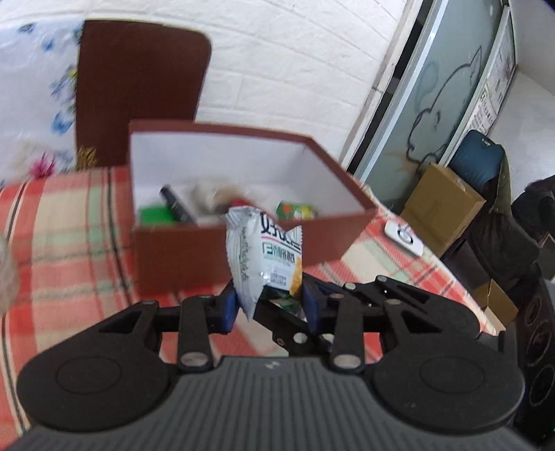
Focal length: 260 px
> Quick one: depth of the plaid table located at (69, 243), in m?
0.237 meters
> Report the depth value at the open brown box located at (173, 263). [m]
0.209 meters
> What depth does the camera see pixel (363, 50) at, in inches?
20.2 inches
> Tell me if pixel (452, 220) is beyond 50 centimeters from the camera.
Yes
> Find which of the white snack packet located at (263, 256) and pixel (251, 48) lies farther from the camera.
Pixel (251, 48)
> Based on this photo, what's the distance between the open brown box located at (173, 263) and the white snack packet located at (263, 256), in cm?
12.1 centimeters
